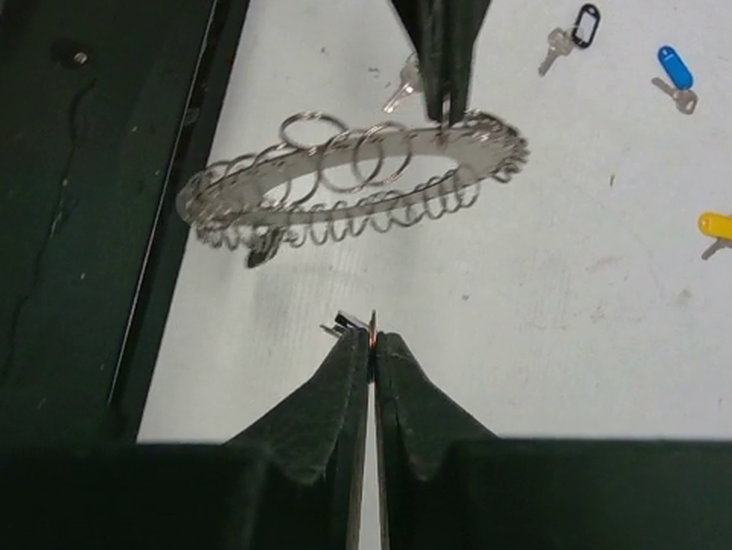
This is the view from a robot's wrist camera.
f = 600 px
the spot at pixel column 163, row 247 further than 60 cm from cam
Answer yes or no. no
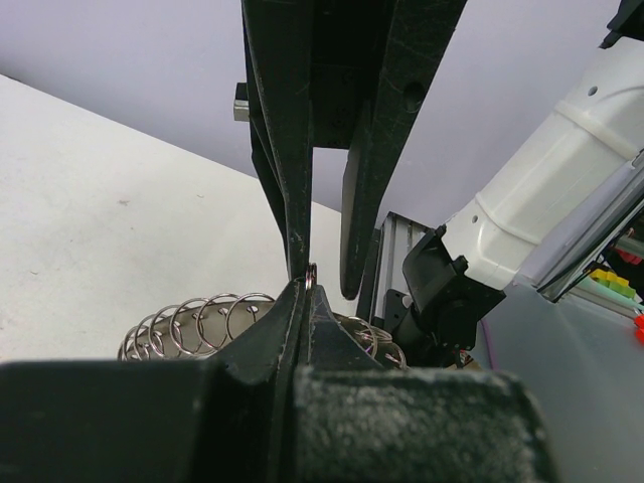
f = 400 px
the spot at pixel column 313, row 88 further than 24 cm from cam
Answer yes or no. no
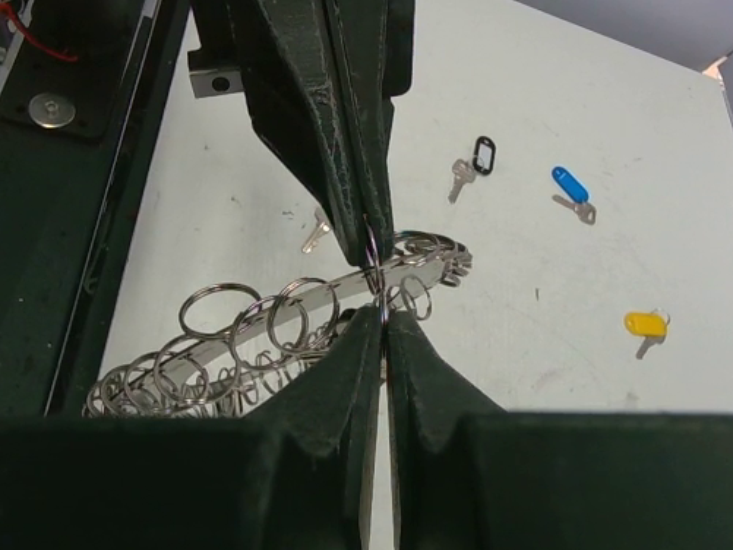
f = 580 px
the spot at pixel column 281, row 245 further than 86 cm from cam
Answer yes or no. no
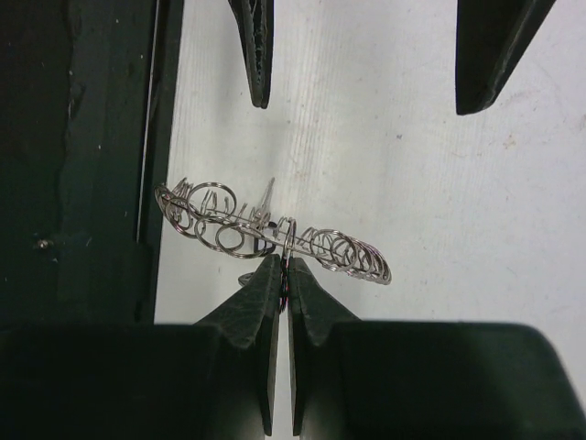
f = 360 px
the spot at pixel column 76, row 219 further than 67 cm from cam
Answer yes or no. no
